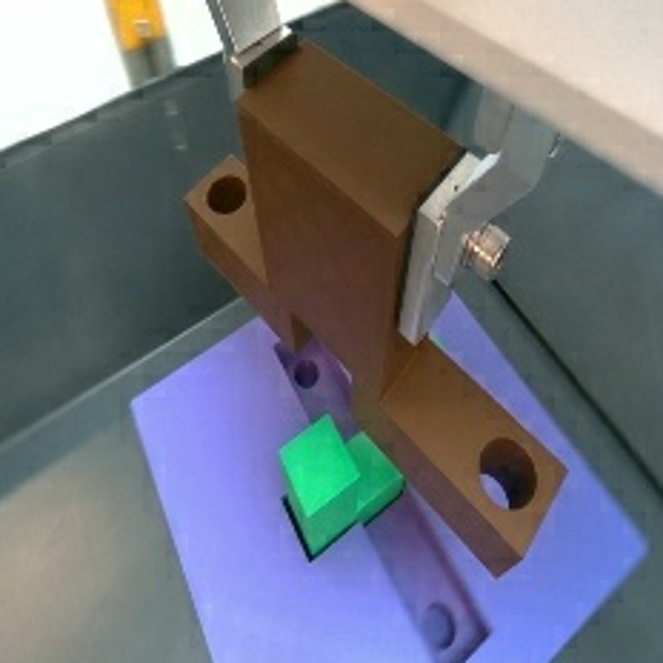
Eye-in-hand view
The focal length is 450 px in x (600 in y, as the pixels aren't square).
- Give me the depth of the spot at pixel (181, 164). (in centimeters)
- Around 32.5cm.
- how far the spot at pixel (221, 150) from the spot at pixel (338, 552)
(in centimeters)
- Around 23.2cm.
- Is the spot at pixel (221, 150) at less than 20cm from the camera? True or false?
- False.
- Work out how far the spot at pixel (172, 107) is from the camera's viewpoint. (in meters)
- Around 0.305m.
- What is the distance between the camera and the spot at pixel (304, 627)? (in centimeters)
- Around 23.9cm.
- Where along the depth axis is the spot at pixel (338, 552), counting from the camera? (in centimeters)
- Around 25.5cm.
